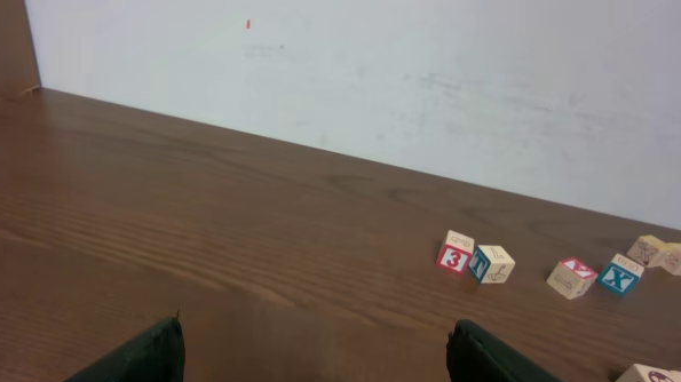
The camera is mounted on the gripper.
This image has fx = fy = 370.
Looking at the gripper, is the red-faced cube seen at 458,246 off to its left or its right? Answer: right
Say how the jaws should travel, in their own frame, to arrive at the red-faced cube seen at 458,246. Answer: 148 mm right / 137 mm down / 262 mm forward
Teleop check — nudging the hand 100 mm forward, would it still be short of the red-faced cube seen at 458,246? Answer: yep
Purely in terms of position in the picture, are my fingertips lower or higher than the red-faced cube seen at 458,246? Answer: lower
